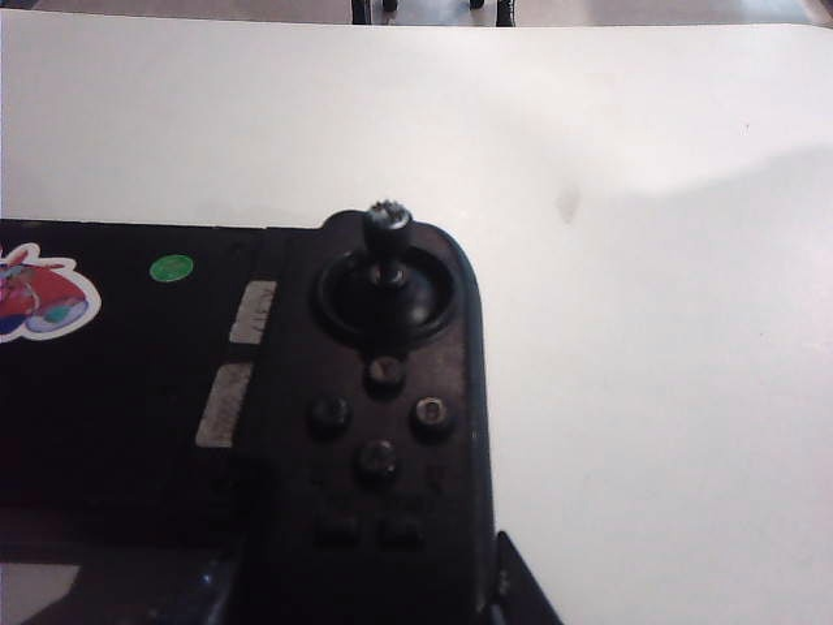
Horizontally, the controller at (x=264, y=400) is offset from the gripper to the left.
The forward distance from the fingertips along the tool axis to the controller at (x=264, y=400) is 1in.
